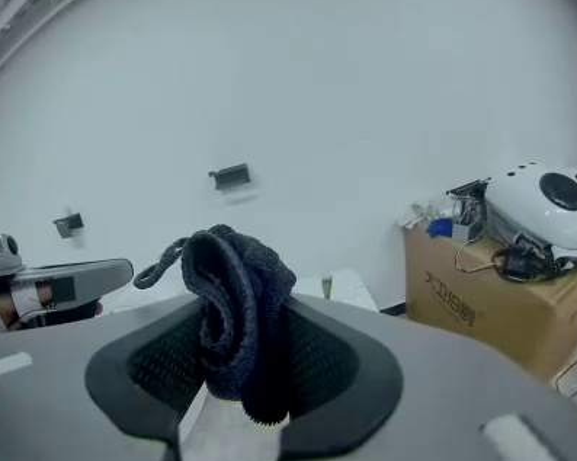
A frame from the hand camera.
10cm — is the dark cloth closer than that to the camera? (yes/no)
Answer 'NOT_FOUND' if you can't see it. Answer: Yes.
between the spot at (57, 99) and the spot at (247, 279) which is further from camera Answer: The spot at (57, 99).
